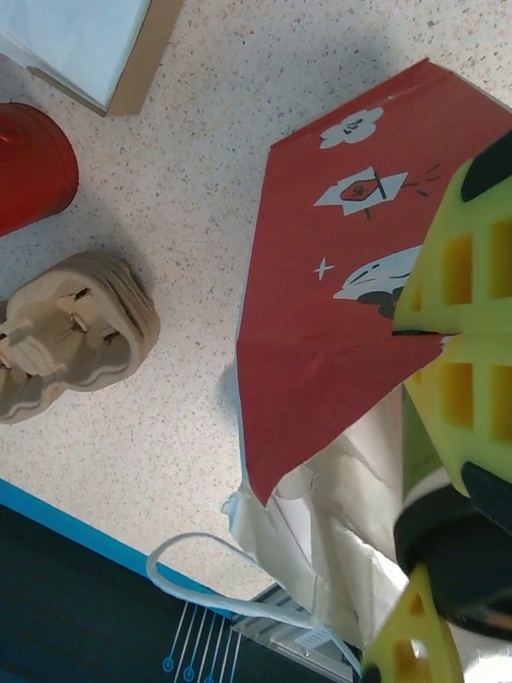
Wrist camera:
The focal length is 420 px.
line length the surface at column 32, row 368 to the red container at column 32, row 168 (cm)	16.9
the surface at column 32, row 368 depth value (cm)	36.9
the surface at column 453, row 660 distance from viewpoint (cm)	11.5
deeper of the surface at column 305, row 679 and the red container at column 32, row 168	surface at column 305, row 679
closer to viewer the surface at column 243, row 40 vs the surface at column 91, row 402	surface at column 243, row 40
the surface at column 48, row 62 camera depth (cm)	27.8
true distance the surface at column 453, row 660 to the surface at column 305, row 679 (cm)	79.6
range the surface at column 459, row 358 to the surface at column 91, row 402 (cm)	49.8
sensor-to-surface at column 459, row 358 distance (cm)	6.4
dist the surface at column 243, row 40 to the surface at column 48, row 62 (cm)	13.4
